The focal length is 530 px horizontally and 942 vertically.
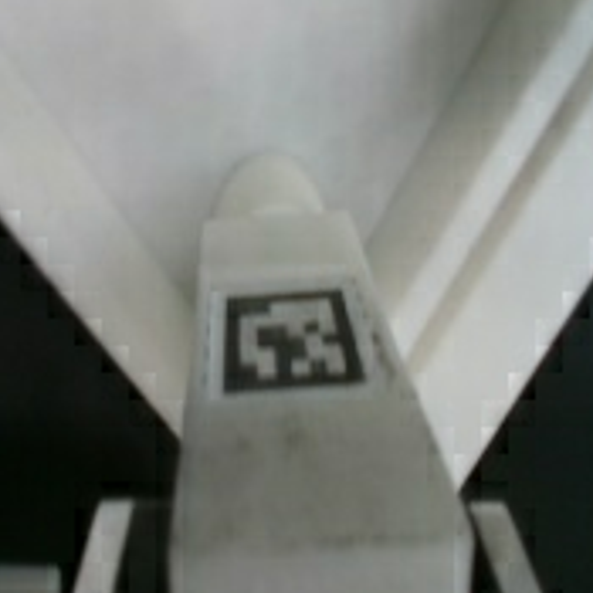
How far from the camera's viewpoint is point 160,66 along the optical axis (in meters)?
0.128

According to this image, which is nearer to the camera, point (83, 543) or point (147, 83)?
point (147, 83)

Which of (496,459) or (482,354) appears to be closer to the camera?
(482,354)

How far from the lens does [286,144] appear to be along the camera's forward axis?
13.6 centimetres

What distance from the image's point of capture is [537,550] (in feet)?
0.578

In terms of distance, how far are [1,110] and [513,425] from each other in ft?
0.477

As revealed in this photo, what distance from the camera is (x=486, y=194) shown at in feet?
0.387

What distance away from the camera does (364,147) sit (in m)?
0.139

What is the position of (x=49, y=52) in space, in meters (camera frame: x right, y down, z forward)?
(-0.059, -0.033, 0.123)

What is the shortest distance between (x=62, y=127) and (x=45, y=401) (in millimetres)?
45

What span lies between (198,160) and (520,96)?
0.074 metres

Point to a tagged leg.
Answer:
(293, 394)

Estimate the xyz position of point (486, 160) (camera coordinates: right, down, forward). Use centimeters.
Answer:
(4.1, -1.6, 11.7)

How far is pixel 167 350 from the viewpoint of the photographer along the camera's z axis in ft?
0.395

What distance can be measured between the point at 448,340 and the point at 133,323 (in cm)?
7.1

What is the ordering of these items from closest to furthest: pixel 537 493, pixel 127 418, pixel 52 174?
pixel 52 174 → pixel 127 418 → pixel 537 493

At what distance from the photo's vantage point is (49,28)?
0.122 meters

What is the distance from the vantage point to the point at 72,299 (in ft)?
0.360
